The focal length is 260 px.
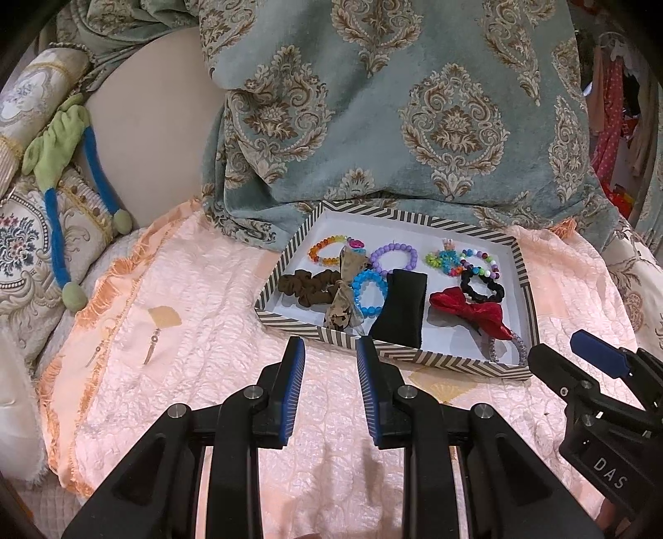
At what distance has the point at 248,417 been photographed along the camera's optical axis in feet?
0.21

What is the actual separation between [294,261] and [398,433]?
12.09 inches

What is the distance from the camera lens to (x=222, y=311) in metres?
0.30

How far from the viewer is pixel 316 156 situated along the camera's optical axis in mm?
408

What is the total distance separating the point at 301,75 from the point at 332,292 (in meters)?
0.36

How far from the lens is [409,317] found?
25.9cm

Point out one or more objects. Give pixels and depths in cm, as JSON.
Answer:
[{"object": "tray", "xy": [511, 304], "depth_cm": 28.7}]

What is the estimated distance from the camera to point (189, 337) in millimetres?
294

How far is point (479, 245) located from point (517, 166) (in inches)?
7.82

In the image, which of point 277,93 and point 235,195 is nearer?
point 277,93

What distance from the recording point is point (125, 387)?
0.23 meters

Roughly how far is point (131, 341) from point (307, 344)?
0.27m

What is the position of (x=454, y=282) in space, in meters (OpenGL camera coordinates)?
(0.169, -0.006, -0.322)

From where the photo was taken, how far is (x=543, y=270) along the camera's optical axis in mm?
327

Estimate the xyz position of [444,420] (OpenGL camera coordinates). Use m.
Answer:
(0.036, -0.046, -0.067)

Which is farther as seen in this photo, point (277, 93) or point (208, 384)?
point (277, 93)

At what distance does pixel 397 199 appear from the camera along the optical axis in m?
0.42

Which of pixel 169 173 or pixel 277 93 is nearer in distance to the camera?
pixel 277 93
